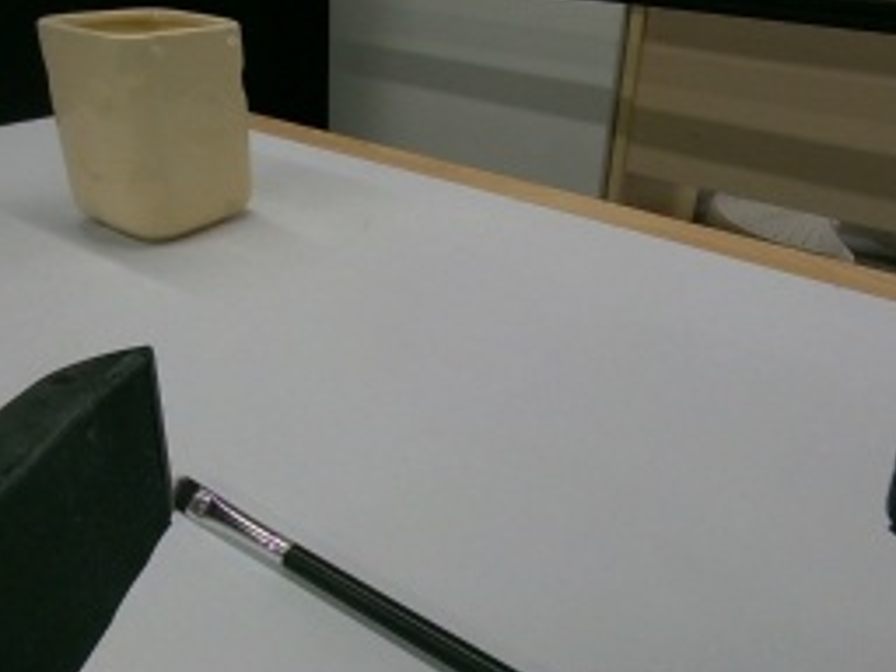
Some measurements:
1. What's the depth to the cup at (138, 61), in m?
approximately 0.364 m
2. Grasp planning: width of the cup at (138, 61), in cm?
approximately 9.6 cm
